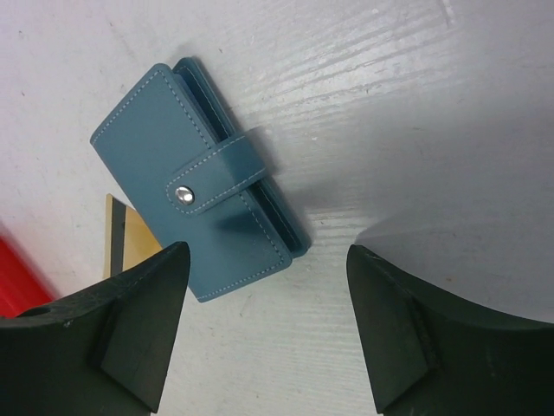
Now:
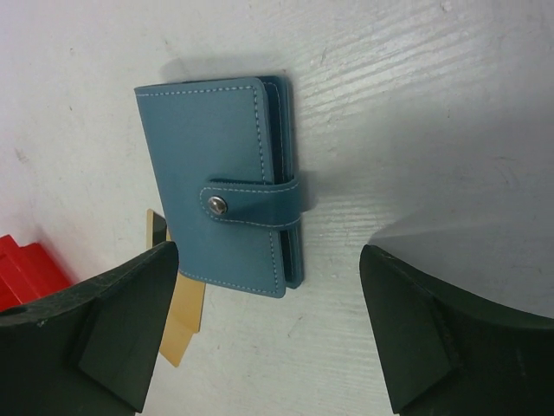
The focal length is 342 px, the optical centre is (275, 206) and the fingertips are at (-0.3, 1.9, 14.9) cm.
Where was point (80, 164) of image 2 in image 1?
[36, 151]
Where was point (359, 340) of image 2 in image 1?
[304, 314]
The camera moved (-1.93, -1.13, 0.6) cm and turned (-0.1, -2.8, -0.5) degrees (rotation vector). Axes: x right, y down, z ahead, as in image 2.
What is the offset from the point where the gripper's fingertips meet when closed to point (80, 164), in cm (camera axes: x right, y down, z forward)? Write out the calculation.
Same point in image 1: (36, 151)
Lens distortion: small, but the point shifts too little to triangulate reliably
Depth by eye ≈ 24.5 cm
Right of the camera ≈ -14.1 cm
Down from the camera ≈ -3.1 cm
From the fingertips = (right, down, depth) − fingertips = (-14.1, -3.1, 24.5) − (-0.3, 1.9, 14.9) = (-13.8, -5.0, 9.6) cm
Between the fingers? no
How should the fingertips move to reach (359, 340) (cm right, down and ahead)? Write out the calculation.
Same point in image 1: (304, 314)
Lens distortion: small
Corrected for the turn = (304, 314) rotated by (0.1, 2.8, 0.5) degrees = (320, 314)
Disparity in x = 320 − 359 = -39 px
Pixels from centre = 320 − 275 = 45 px
Depth = (focal length × move right − pixels from centre × move ahead) ÷ disparity = (342 × (-1.93) − 45 × 0.6) ÷ (-39) = (-660.06 − 27) ÷ (-39) = -687.06 ÷ (-39) = 17.6 cm
Right of the camera = (x − centre x) × depth ÷ focal length = (359 − 275) × 17.6 ÷ 342 = 4.3 cm
Down from the camera = (y − centre y) × depth ÷ focal length = (340 − 206) × 17.6 ÷ 342 = 6.9 cm
From the fingertips = (right, down, depth) − fingertips = (4.3, 6.9, 17.6) − (-0.3, 1.9, 14.9) = (4.6, 5.0, 2.7) cm
Between the fingers? no
